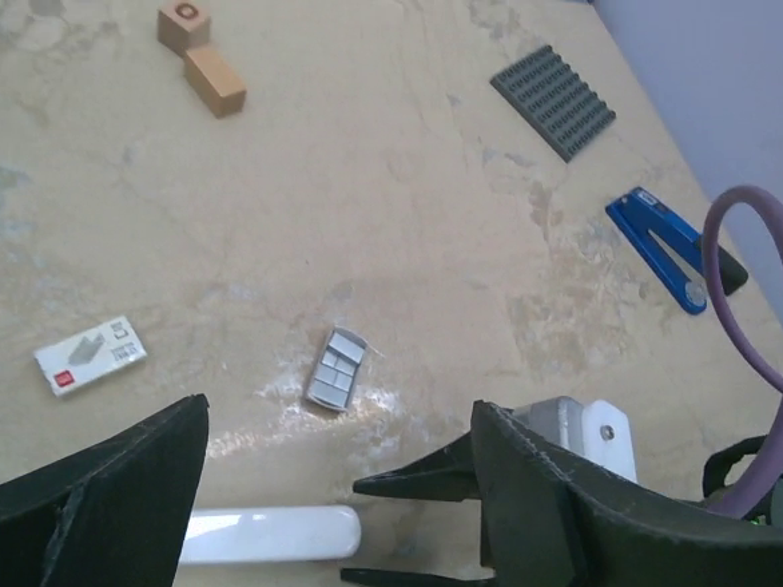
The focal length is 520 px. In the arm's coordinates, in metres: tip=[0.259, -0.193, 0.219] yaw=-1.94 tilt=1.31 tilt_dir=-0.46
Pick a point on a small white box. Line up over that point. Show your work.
Small white box: at (84, 357)
Going straight down, the gripper lands at: (237, 500)
Error right in the picture ≈ -0.100 m
Error up in the picture ≈ 0.073 m
Picture right, in the arm's axes = (cos(yaw), sin(yaw)) = (cos(-1.94), sin(-1.94)) = (-0.361, -0.933)
Picture up, in the arm's axes = (-sin(yaw), cos(yaw)) = (0.933, -0.361)
Move = error right × picture right + error up × picture up = -0.100 × (-0.361, -0.933) + 0.073 × (0.933, -0.361) = (0.104, 0.067) m
Goal = tip + move = (0.259, -0.193) + (0.104, 0.067) = (0.363, -0.126) m
Length of the move = √(0.104² + 0.067²) = 0.124 m
Already lined up (within 0.02 m)? 0.124 ≥ 0.02, so no
